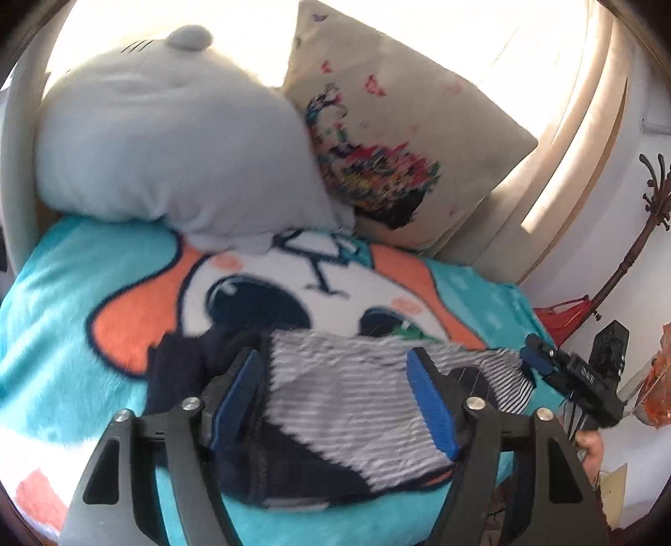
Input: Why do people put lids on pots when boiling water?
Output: A lid traps heat so the water boils faster.
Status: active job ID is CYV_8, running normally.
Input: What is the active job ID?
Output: CYV_8
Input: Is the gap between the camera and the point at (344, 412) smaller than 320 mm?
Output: Yes.
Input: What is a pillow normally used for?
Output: A pillow is used to support the head while resting or sleeping.
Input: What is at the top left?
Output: It is a plump, pale grey plush pillow with a small round ear.
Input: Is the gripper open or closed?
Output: The gripper is open.
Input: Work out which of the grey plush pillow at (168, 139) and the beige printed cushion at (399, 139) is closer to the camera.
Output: The grey plush pillow is nearer.
